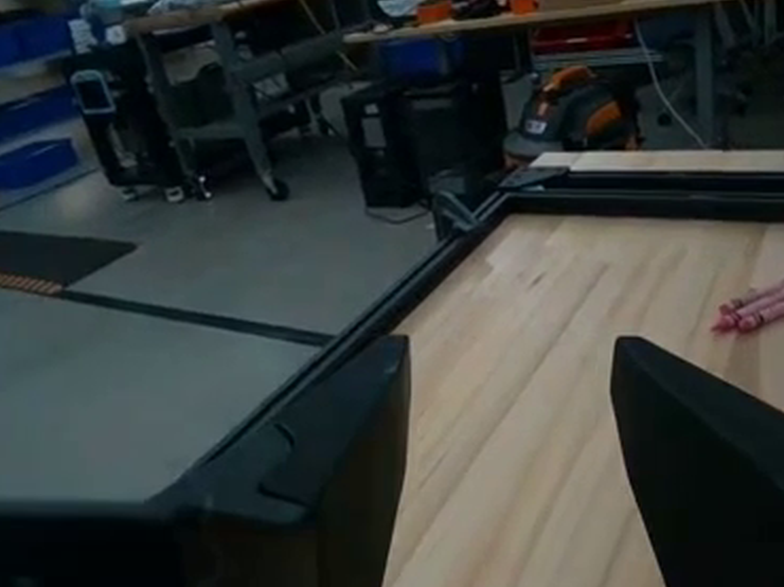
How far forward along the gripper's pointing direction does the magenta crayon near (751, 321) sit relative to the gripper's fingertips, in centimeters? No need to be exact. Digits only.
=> 32
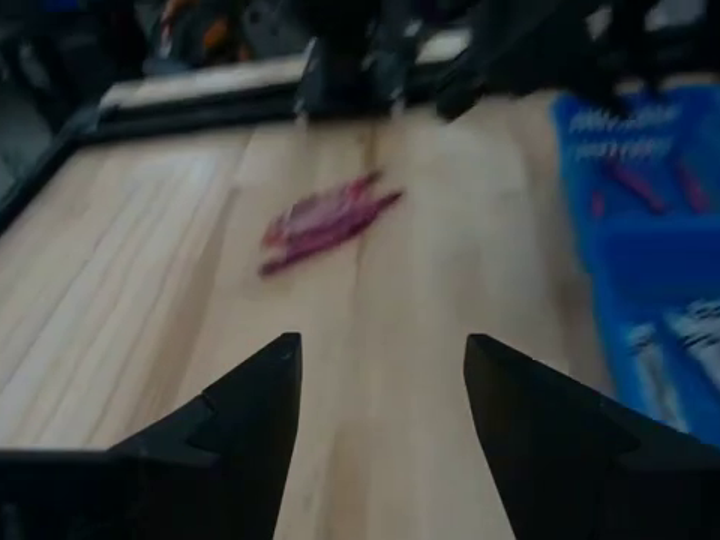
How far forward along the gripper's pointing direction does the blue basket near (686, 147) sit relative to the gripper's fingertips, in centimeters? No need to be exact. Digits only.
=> 29
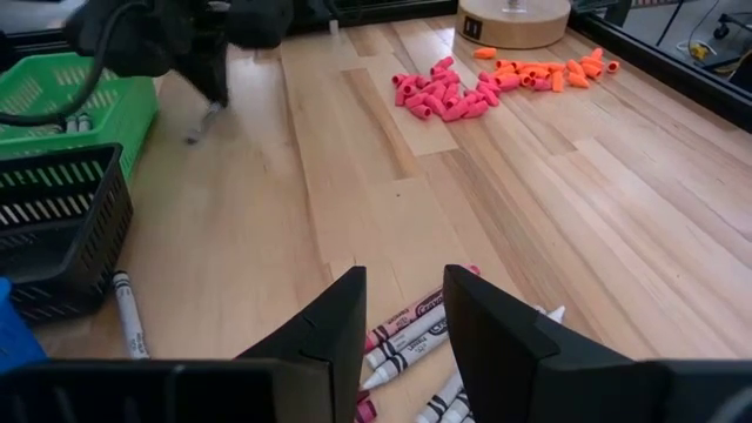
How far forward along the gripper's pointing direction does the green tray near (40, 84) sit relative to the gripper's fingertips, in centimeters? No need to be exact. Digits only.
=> 29
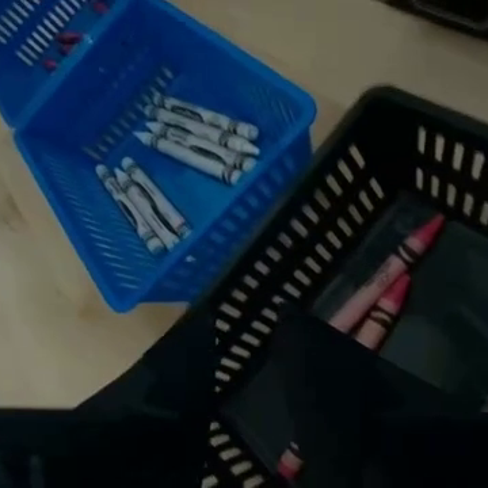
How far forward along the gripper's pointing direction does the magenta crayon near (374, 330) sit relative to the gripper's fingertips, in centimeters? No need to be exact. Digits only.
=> 5
